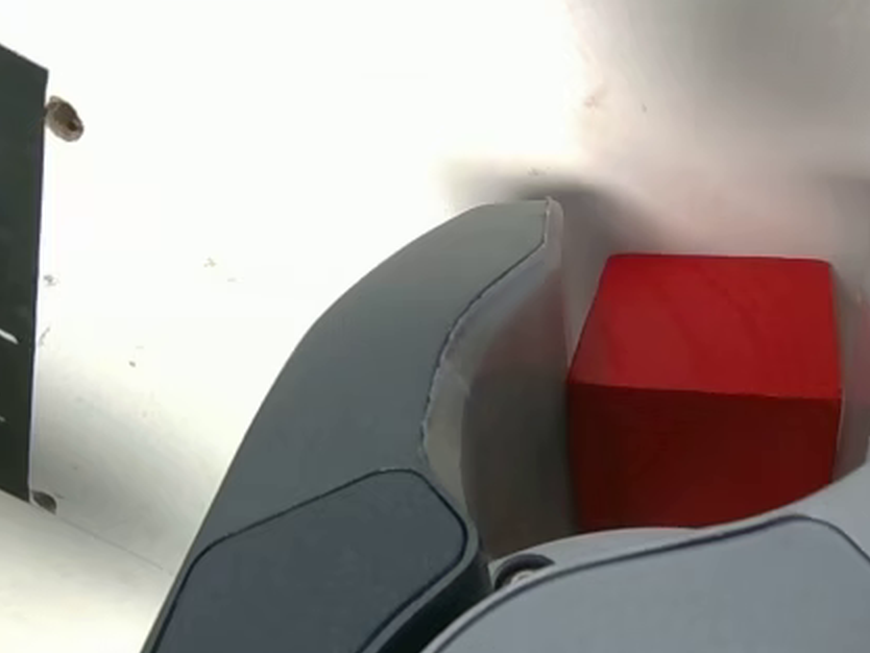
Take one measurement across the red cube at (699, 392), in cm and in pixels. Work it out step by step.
True size: about 4.0 cm
Edges: (568, 392), (839, 392)
Size in the image = 839 - 568 = 271 px
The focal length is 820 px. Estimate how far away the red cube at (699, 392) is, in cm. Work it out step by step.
Depth = focal length * true size / size in the image = 820 * 4.0 / 271 = 12.1 cm
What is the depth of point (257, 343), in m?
0.188
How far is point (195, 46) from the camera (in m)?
0.151
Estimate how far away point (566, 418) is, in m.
0.127
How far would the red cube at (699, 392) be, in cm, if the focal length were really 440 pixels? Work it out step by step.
Depth = focal length * true size / size in the image = 440 * 4.0 / 271 = 6.5 cm
